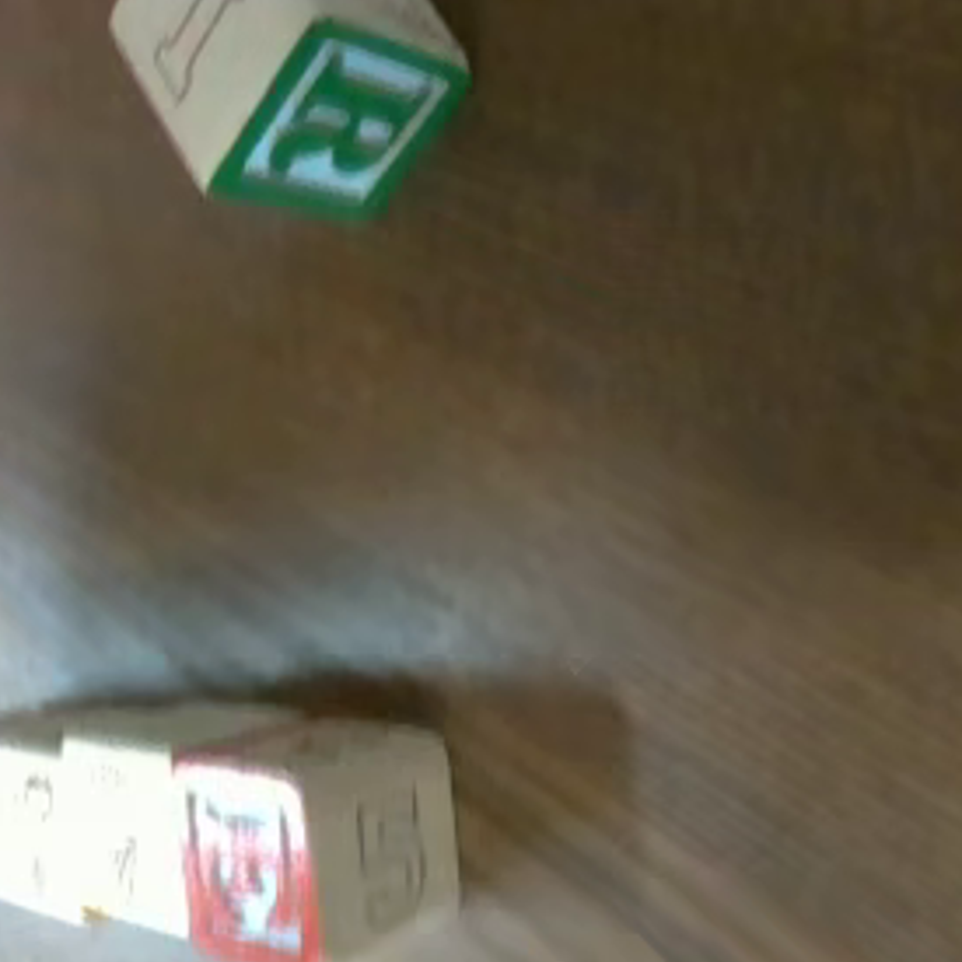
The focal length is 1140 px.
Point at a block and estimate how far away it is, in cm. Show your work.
Position in the image: (306, 75)
Endpoints: (148, 99), (460, 99)
Span in pixels = 460 - 148 = 312 px
Actual span ≈ 4.1 cm
Distance from the camera = focal length · actual span / span in pixels = 1140 · 4.1 / 312 = 15.0 cm
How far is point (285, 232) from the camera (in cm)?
18.4
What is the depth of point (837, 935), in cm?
14.5
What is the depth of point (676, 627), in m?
0.153
